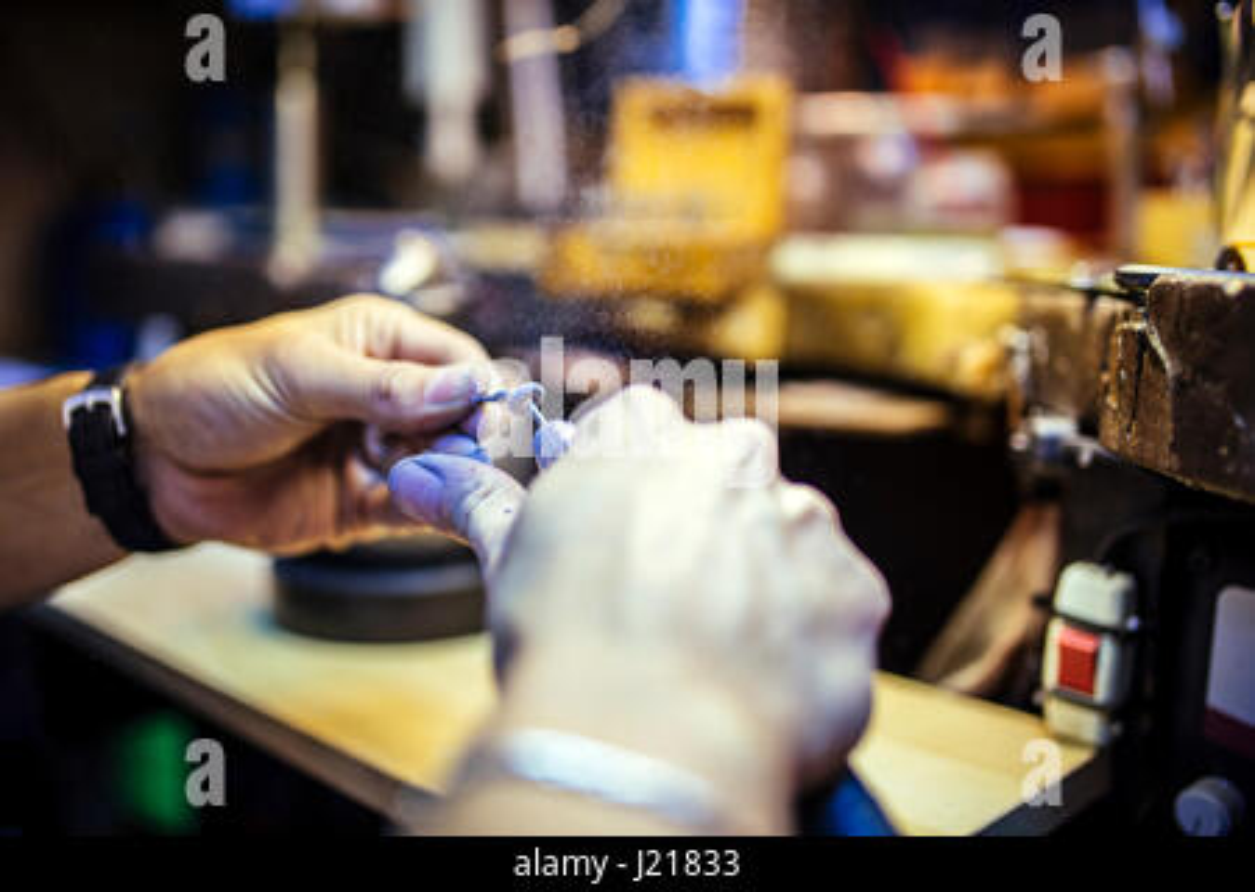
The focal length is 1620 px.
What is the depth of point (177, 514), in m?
0.586
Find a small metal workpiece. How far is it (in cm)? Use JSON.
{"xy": [545, 427], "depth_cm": 43.7}
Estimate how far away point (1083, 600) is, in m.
0.523
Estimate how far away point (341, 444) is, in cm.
60.5
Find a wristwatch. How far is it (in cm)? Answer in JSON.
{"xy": [110, 464], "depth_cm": 57.2}
